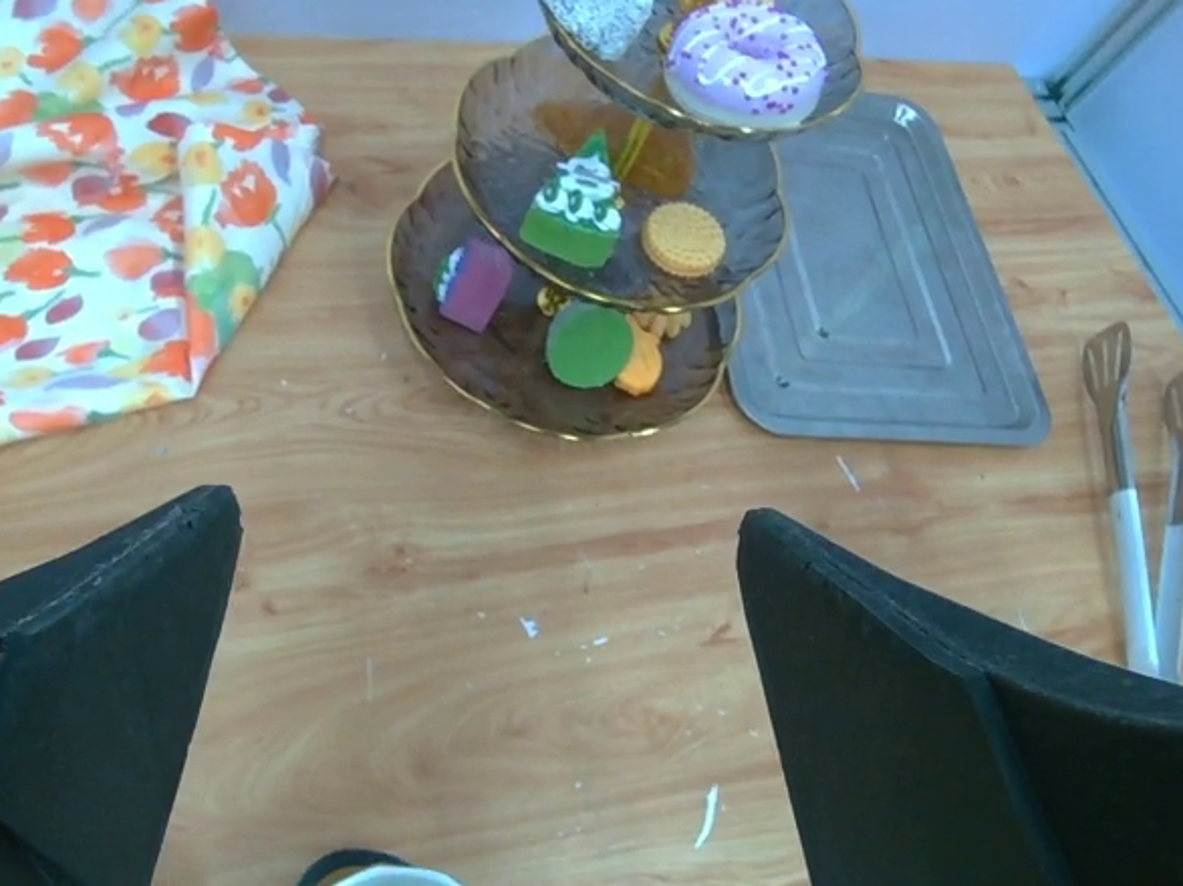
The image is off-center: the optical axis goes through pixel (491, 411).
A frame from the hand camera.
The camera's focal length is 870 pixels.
What is the camera-relative position of the doughnut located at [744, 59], in inches, with the axes x right, y up, z forward?
Answer: (4.1, 5.7, 14.1)
